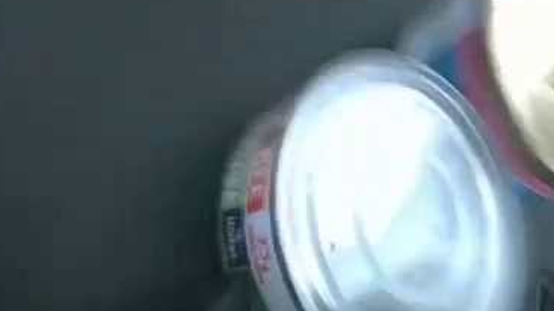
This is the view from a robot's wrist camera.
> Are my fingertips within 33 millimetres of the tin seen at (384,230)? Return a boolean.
True
